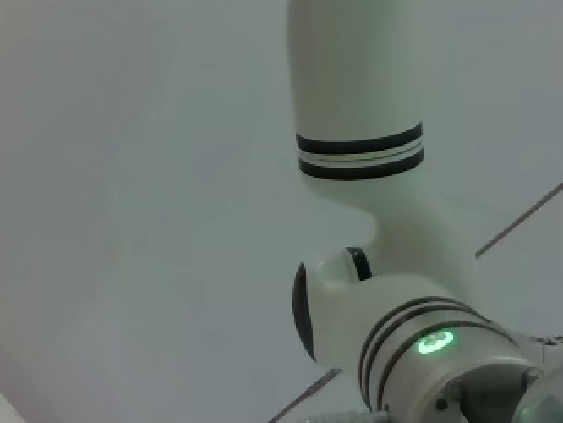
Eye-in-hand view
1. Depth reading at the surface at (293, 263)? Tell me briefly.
Around 72 centimeters.
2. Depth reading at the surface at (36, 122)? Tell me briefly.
Around 72 centimeters.
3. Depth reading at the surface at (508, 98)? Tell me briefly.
Around 71 centimeters.
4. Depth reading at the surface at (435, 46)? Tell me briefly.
Around 71 centimeters.
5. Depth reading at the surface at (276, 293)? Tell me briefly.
Around 72 centimeters.
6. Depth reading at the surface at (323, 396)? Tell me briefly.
Around 73 centimeters.
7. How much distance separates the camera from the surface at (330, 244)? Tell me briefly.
Its depth is about 72 centimeters.
